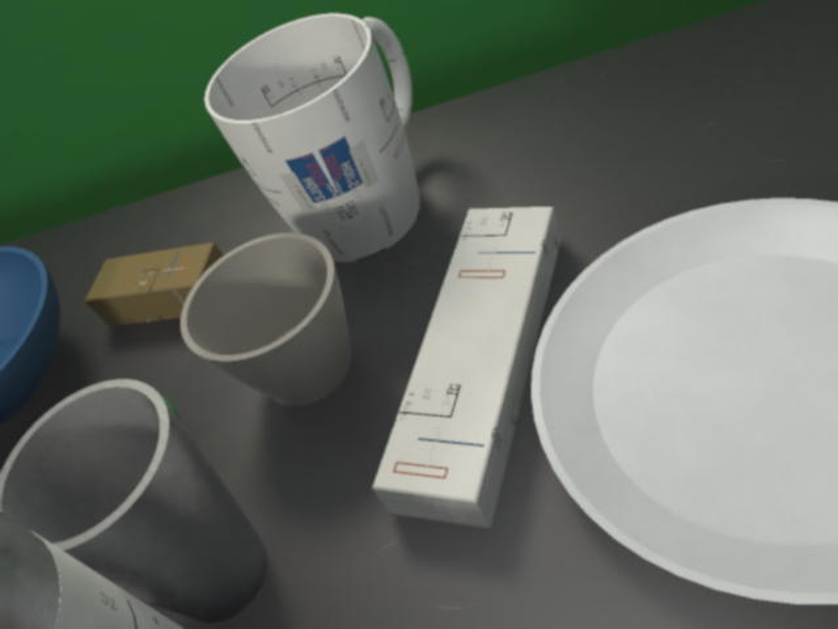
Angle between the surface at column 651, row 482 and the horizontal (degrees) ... 0 degrees
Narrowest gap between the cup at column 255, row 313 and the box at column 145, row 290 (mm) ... 46 mm
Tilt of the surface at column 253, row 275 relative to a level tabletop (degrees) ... 77 degrees
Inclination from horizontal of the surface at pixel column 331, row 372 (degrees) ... 74 degrees
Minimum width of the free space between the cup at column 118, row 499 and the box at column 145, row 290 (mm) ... 129 mm
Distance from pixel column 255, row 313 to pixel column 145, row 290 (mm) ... 80 mm
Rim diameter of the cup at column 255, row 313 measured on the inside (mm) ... 67 mm
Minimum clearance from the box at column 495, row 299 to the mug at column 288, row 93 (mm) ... 40 mm
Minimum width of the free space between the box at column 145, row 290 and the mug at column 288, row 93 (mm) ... 41 mm
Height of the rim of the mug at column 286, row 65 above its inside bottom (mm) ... 94 mm
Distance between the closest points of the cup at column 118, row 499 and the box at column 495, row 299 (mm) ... 50 mm
